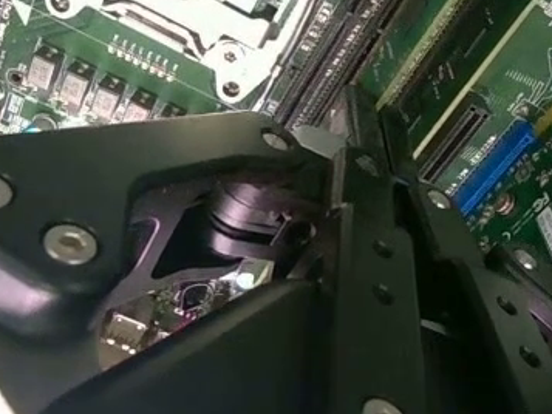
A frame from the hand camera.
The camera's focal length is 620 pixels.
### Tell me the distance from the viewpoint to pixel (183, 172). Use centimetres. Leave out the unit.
9.6

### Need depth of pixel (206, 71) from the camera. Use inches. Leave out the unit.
7.5

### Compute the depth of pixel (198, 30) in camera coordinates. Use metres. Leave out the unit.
0.176

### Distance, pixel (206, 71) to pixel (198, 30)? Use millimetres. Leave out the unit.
16

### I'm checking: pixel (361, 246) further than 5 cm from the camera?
yes

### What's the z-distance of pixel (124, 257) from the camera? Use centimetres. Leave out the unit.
7.7

